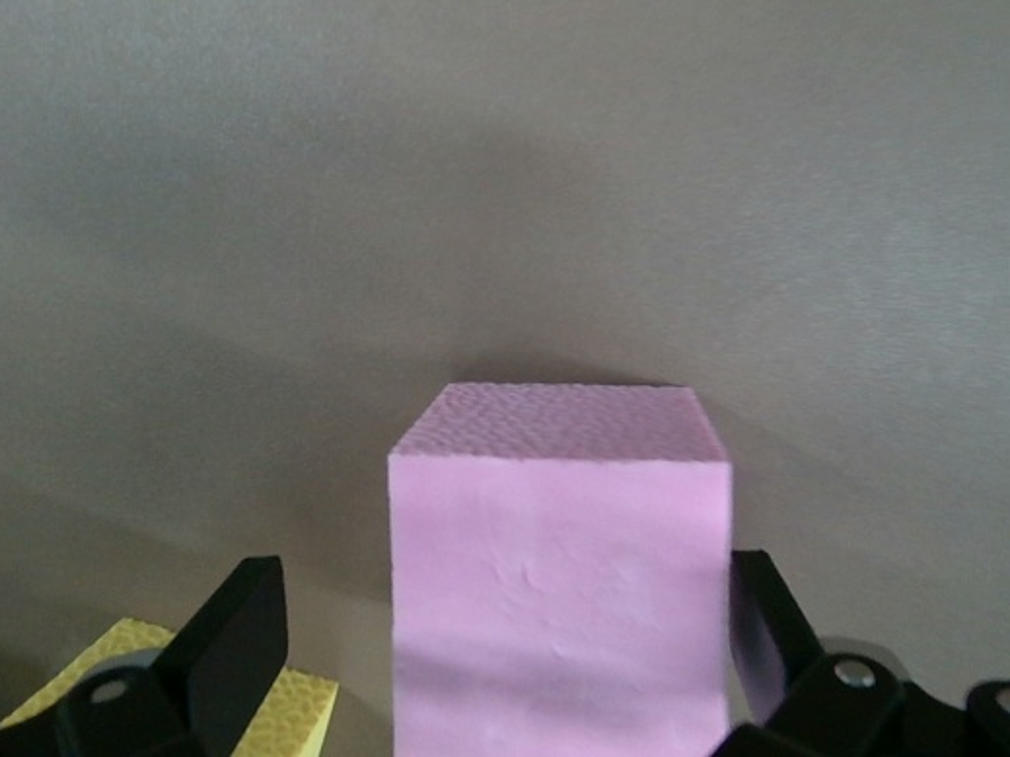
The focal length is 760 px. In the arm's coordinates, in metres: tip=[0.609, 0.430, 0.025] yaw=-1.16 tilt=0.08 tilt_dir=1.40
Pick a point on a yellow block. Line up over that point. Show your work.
Yellow block: pixel (290, 719)
Going straight down, the gripper lands at: (508, 567)
Gap right in the picture ≈ -0.054 m
Gap up in the picture ≈ -0.044 m
Picture right, in the arm's axes = (cos(yaw), sin(yaw)) = (cos(-1.16), sin(-1.16)) = (0.399, -0.917)
Picture up, in the arm's axes = (-sin(yaw), cos(yaw)) = (0.917, 0.399)
Move = gap right × picture right + gap up × picture up = -0.054 × (0.399, -0.917) + (-0.044) × (0.917, 0.399) = (-0.062, 0.032) m
New position = tip + move = (0.609, 0.430) + (-0.062, 0.032) = (0.547, 0.462) m
Length of the move = √((-0.062)² + 0.032²) = 0.070 m
Lined up before moving (within 0.02 m)? 0.070 ≥ 0.02, so no
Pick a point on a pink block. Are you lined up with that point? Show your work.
Pink block: pixel (563, 508)
Going straight down, the gripper lands at: (508, 567)
Gap right in the picture ≈ 0.014 m
Gap up in the picture ≈ 0.024 m
Picture right, in the arm's axes = (cos(yaw), sin(yaw)) = (cos(-1.16), sin(-1.16)) = (0.399, -0.917)
Picture up, in the arm's axes = (-sin(yaw), cos(yaw)) = (0.917, 0.399)
Move = gap right × picture right + gap up × picture up = 0.014 × (0.399, -0.917) + 0.024 × (0.917, 0.399) = (0.028, -0.003) m
New position = tip + move = (0.609, 0.430) + (0.028, -0.003) = (0.637, 0.427) m
Length of the move = √(0.028² + (-0.003)²) = 0.028 m
Lined up (within 0.02 m)? 0.028 ≥ 0.02, so no
